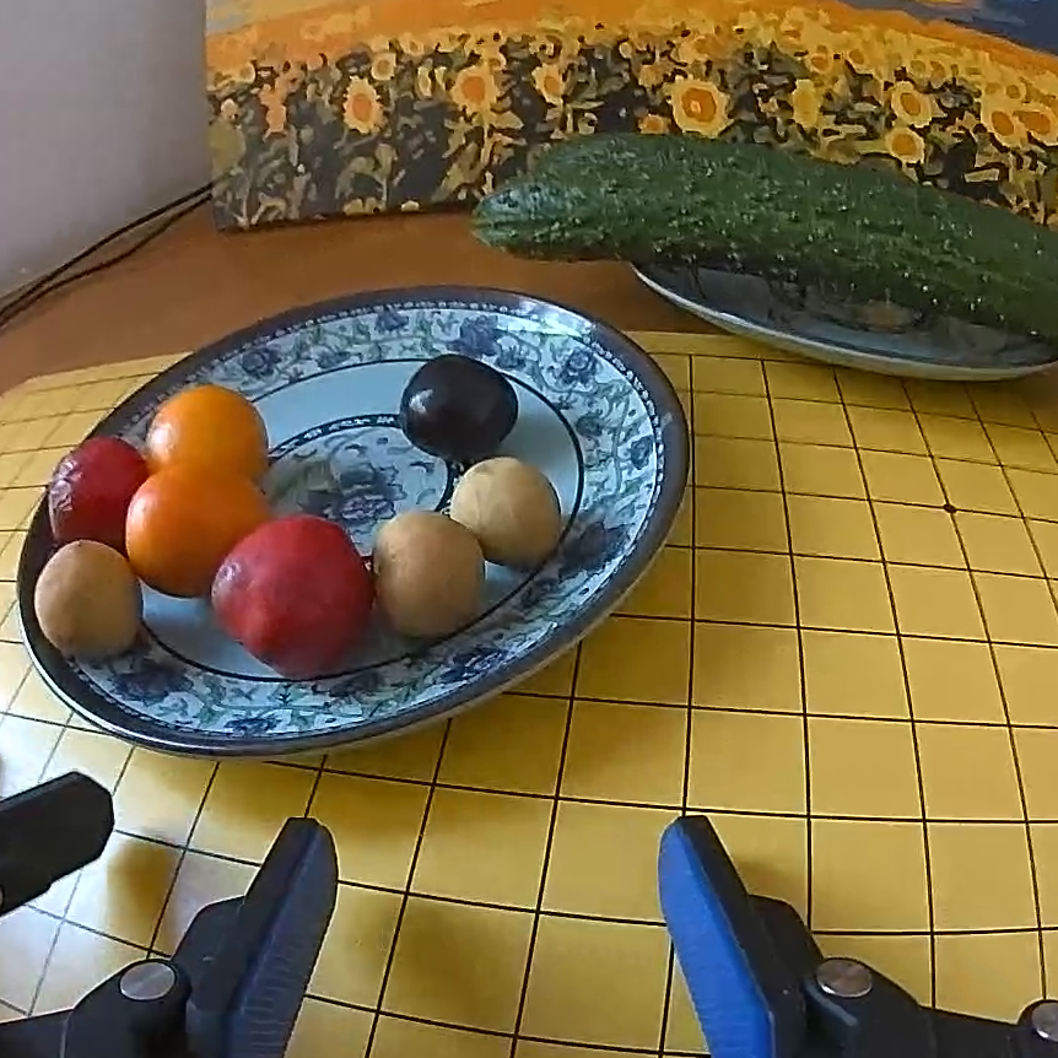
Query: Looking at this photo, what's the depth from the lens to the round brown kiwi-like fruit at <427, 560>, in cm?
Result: 14.2 centimeters from the camera.
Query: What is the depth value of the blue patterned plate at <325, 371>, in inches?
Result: Close to 9.0 inches.
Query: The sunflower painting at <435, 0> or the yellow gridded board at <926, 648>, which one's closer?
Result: the yellow gridded board
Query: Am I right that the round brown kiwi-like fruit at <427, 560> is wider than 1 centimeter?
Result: yes
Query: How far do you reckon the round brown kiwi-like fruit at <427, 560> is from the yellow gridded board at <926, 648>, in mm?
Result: 108 millimeters
